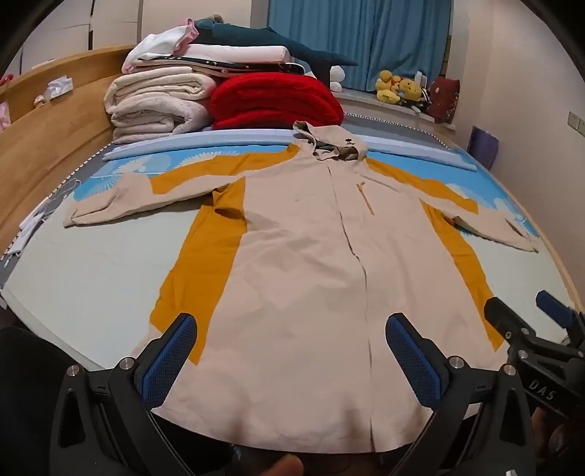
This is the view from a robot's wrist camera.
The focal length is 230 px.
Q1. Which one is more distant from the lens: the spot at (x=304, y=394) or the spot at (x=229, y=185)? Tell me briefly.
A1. The more distant is the spot at (x=229, y=185).

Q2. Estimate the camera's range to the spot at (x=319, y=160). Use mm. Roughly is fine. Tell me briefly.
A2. Estimated at 622 mm.

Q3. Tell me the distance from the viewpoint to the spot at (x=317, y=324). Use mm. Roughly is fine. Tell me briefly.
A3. About 274 mm from the camera.

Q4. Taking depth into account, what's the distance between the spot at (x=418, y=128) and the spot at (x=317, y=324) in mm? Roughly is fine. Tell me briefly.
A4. Roughly 1587 mm.

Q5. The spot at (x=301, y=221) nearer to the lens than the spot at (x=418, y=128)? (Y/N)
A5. Y

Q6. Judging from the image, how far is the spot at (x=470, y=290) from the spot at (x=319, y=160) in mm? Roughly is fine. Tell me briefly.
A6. The distance is about 519 mm.

